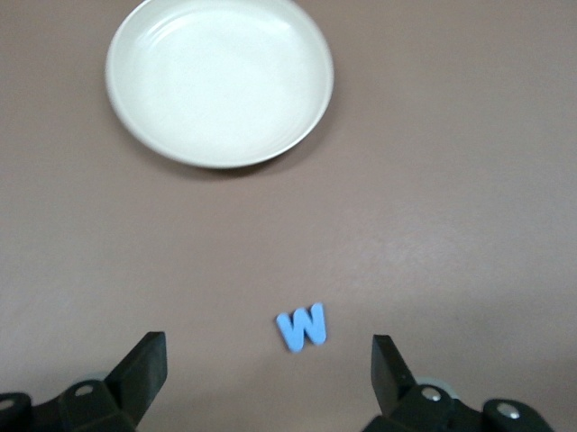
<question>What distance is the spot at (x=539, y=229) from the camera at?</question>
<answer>0.336 meters.</answer>
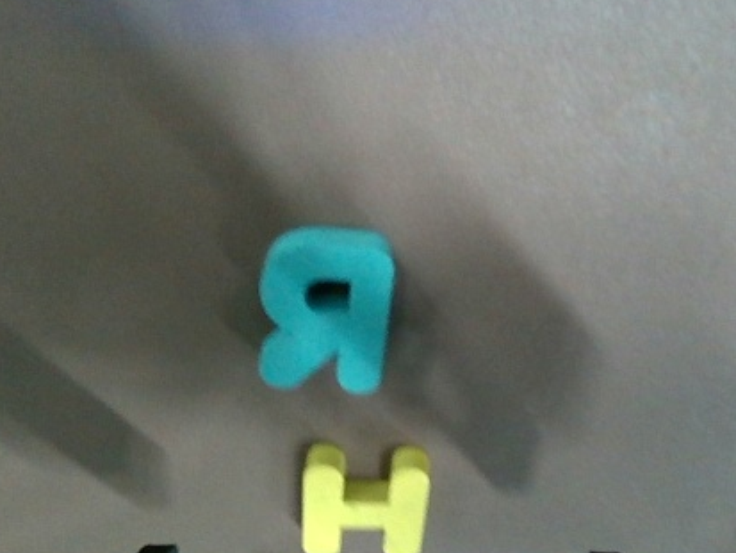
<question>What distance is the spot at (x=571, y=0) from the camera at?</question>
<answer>0.117 meters.</answer>
